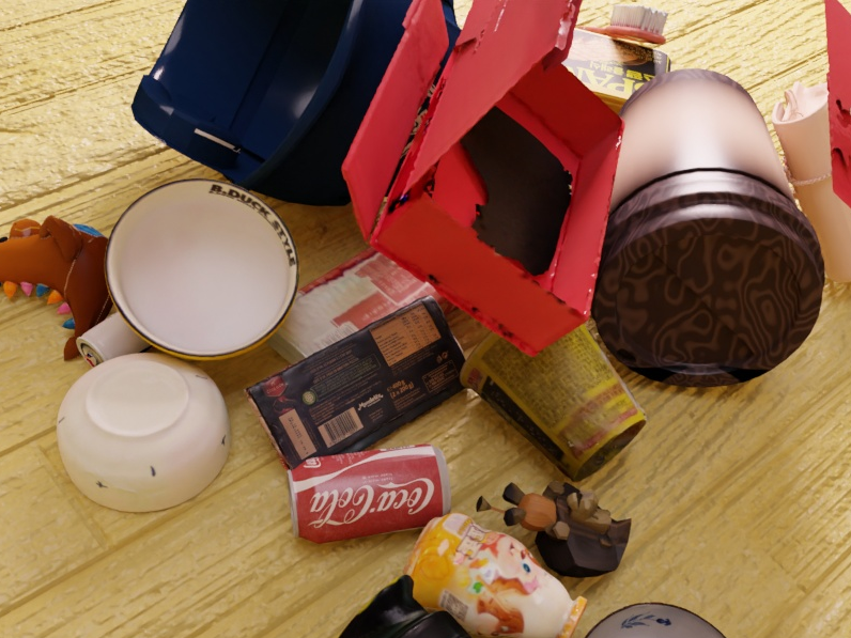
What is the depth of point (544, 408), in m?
0.63
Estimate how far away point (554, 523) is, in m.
0.60
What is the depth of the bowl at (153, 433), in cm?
62.3
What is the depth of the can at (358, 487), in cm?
62.4
